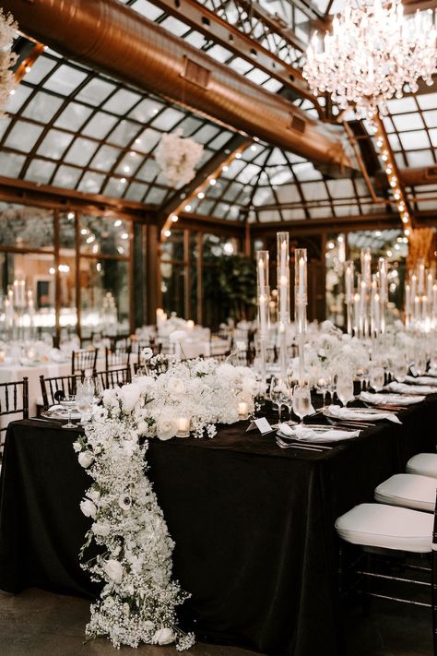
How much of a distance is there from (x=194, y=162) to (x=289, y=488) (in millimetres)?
7916

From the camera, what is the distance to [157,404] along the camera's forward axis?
3.44 m

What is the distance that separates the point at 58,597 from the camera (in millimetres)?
3744

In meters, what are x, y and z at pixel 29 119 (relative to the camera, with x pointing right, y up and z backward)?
(-2.83, 3.11, -10.45)

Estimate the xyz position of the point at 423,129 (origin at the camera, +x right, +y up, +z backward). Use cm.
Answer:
(417, 403, -1426)

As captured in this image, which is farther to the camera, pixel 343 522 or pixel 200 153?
pixel 200 153

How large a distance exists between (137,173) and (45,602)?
10606mm

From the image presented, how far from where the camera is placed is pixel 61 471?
371 centimetres

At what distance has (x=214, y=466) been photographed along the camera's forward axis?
325 cm

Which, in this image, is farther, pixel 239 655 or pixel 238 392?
pixel 238 392

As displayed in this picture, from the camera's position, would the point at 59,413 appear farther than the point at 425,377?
No

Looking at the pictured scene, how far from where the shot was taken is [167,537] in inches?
131

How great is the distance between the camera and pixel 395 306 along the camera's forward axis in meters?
16.2

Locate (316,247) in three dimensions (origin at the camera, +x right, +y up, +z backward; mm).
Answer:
(2388, 1951, -17047)

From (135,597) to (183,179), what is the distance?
25.3 feet

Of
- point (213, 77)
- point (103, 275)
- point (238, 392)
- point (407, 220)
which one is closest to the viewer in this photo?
point (238, 392)

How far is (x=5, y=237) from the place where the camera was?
1085cm

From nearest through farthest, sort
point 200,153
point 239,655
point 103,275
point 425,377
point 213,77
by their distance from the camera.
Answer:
point 239,655, point 425,377, point 213,77, point 200,153, point 103,275

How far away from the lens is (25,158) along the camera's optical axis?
35.8 ft

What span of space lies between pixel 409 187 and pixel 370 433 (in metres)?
13.1

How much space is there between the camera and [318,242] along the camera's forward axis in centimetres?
1703

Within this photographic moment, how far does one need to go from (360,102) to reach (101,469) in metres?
5.84

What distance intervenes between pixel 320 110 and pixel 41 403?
254 inches
